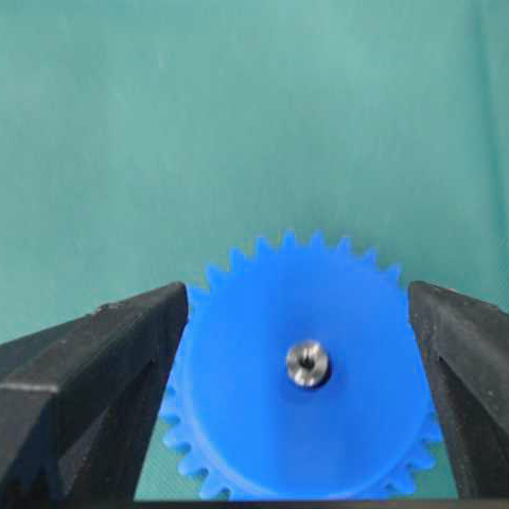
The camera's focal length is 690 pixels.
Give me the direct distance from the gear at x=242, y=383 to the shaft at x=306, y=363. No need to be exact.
2 cm
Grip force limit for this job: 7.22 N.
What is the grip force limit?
The grip force limit is 7.22 N.
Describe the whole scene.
A bright blue gear lies on a plain green surface, with a shiny metallic piece at its center. Two dark gripper fingers reach in from the lower left and lower right, on either side of the gear. The rest of the surface looks mostly empty.
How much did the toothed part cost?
Can't tell from the photo.
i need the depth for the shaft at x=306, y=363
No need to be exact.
19 cm
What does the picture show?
A blue toothed gear with a metallic piece at its center sits on a green surface between two dark gripper fingers.
